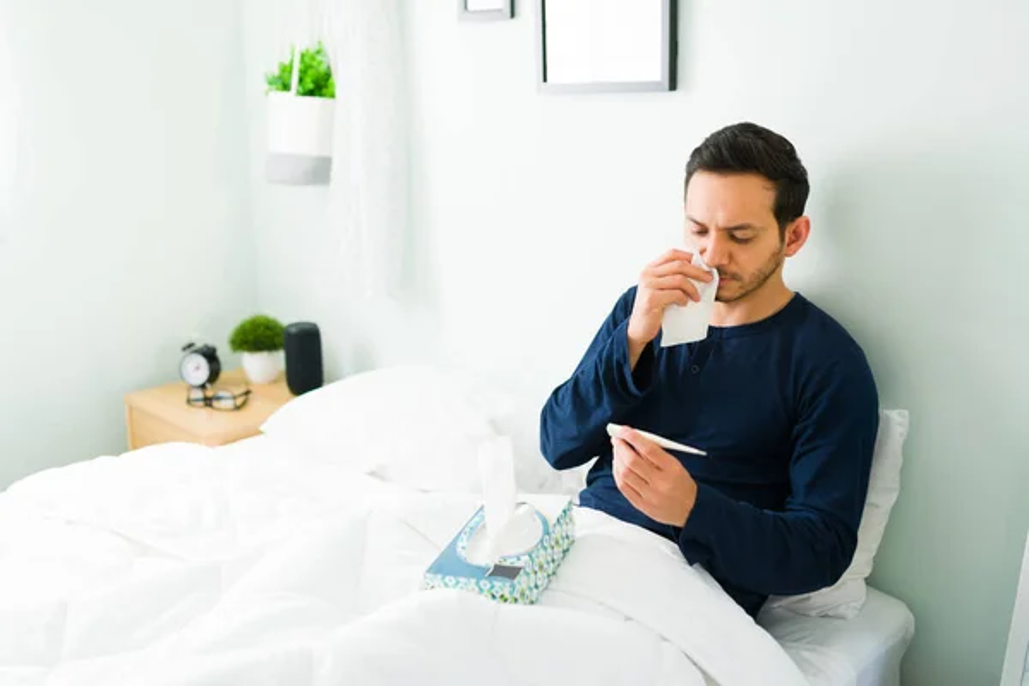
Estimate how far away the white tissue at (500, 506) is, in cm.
131.6
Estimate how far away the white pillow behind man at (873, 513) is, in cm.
147.7
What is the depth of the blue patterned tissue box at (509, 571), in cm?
127.1
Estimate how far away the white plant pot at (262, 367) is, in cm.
265.8
